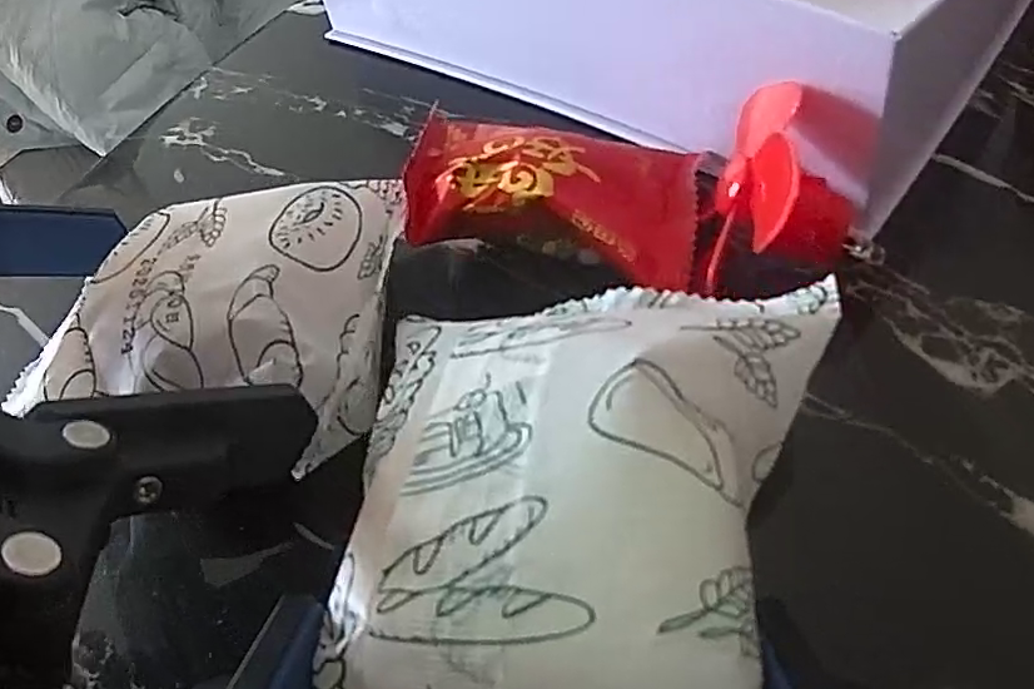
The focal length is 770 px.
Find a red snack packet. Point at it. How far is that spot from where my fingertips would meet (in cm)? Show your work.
Where the fingertips would meet: at (534, 619), depth: about 12.9 cm
Red snack packet: at (496, 182), depth: about 16.1 cm
Forward = object depth - fingertip depth = 16.1 - 12.9 = 3.2 cm
Right of the fingertips: about -0.8 cm
Down from the fingertips: about -8.5 cm
Total distance = sqrt(forward^2 + right^2 + down^2) = sqrt(3.2^2 + (-0.8)^2 + (-8.5)^2) = 9.1 cm
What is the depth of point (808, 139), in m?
0.167
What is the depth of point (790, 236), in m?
0.154
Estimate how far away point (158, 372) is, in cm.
14.3
